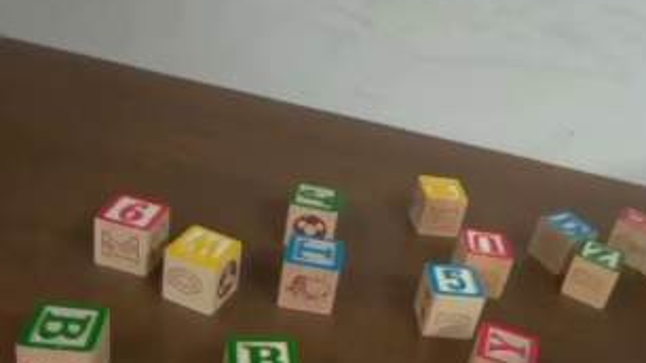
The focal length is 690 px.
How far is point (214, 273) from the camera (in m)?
0.343
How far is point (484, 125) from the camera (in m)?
0.618
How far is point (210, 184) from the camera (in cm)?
46.9
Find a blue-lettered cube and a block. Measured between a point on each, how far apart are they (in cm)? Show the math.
Blue-lettered cube: at (450, 300), depth ≈ 37.1 cm
Block: at (64, 340), depth ≈ 28.0 cm
Gap in the image plane ≈ 16.4 cm
Depth gap = 37.1 − 28.0 = 9.1 cm
Distance = √(gap in the image plane² + depth gap²) = √(16.4² + 9.1²) = 18.8 cm
